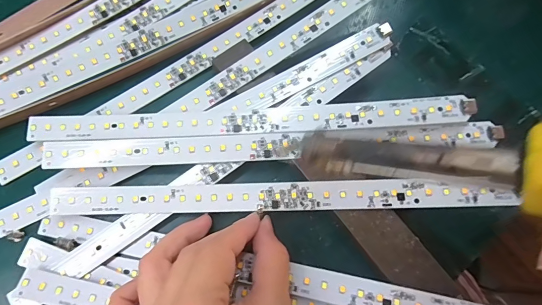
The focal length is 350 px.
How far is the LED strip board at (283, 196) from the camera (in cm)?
21.7
